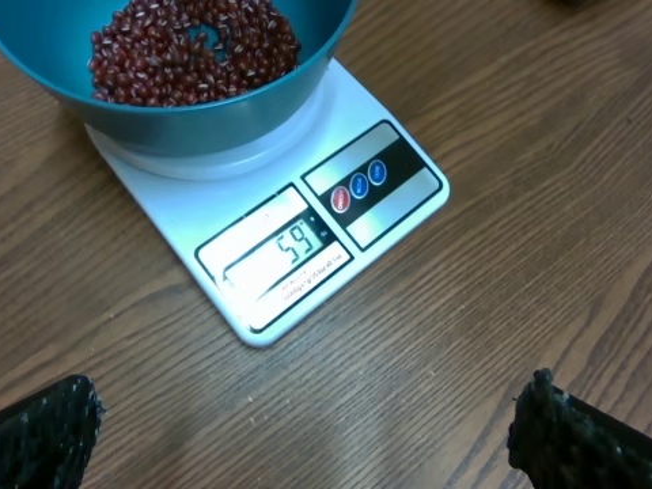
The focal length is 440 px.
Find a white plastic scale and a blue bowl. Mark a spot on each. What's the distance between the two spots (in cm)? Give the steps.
White plastic scale: pixel (277, 212), depth: about 24.3 cm
Blue bowl: pixel (38, 29), depth: about 21.0 cm
Difference across the image: about 14.2 cm
Depth difference = 24.3 - 21.0 = 3.3 cm
Distance = sqrt(difference across the image^2 + depth difference^2) = sqrt(14.2^2 + 3.3^2) = 14.6 cm
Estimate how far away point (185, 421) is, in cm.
22.1
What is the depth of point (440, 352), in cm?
24.2
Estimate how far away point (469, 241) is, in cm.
26.7
